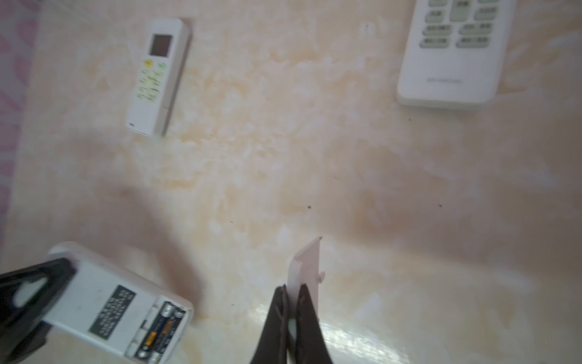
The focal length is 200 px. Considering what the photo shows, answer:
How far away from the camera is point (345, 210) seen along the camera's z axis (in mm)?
164

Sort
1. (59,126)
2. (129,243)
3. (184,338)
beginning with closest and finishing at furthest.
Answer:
(184,338), (129,243), (59,126)

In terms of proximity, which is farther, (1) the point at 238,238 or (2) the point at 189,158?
(2) the point at 189,158

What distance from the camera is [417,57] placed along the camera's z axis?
0.455 feet

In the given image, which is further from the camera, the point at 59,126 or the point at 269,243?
the point at 59,126

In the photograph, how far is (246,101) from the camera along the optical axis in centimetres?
20.9

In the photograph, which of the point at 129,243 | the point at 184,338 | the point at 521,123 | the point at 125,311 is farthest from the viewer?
the point at 129,243

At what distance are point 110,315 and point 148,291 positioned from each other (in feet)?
0.101

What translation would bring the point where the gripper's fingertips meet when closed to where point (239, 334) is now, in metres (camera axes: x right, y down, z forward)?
(-0.046, 0.082, 0.095)

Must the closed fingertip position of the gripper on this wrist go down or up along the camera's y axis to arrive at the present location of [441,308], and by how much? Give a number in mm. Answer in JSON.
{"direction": "down", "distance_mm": 29}

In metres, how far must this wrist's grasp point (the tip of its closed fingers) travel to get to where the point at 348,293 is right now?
0.085

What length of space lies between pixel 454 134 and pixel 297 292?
14.6cm

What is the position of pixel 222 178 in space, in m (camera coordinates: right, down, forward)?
(-0.070, -0.004, 0.212)

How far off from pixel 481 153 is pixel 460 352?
0.122 meters

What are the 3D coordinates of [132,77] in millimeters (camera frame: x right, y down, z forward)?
(-219, -137, 285)

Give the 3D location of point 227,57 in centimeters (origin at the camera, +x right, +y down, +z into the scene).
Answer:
(-6.8, -12.9, 22.3)

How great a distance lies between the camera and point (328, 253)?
0.166 metres

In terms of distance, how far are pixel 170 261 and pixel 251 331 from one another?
0.381ft

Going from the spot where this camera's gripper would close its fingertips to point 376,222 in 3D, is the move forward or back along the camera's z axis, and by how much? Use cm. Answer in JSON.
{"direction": "forward", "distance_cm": 6.1}

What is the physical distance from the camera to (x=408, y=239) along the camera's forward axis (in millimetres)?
146

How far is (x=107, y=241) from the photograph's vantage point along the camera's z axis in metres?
0.274

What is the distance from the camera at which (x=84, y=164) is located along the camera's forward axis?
31.1 cm

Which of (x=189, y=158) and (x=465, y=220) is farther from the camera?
(x=189, y=158)

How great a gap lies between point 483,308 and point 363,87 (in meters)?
0.164

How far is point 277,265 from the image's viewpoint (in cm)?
18.2

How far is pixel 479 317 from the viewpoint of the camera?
12.9 cm

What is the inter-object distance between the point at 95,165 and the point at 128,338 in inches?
9.68
